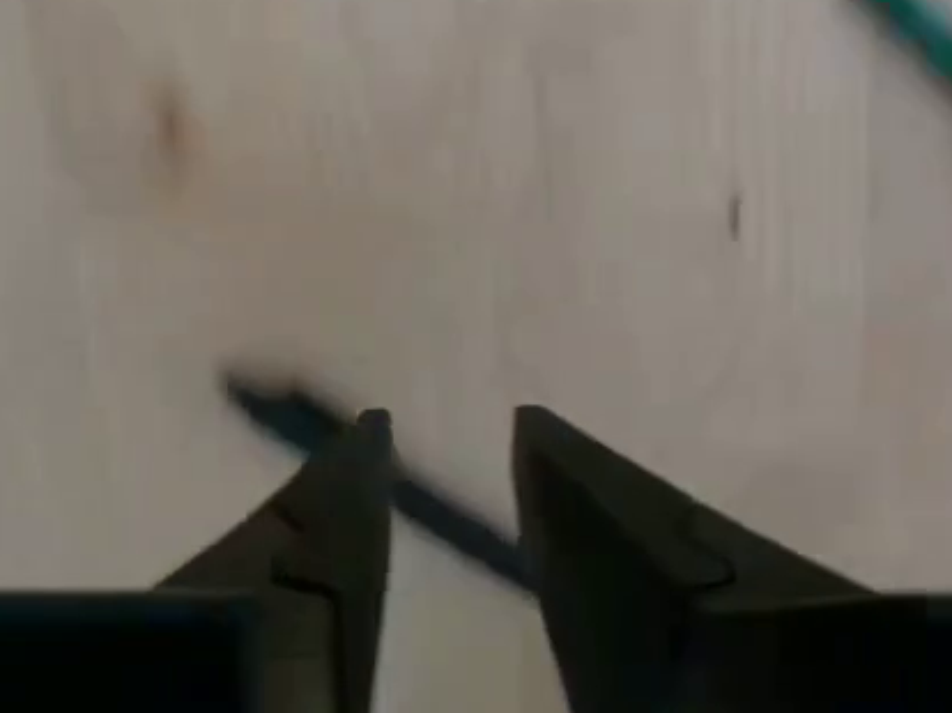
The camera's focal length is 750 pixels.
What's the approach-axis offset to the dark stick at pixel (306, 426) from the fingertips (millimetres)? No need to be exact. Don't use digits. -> fifty-five millimetres
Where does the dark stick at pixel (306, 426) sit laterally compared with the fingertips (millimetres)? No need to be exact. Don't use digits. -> twenty-seven millimetres to the left
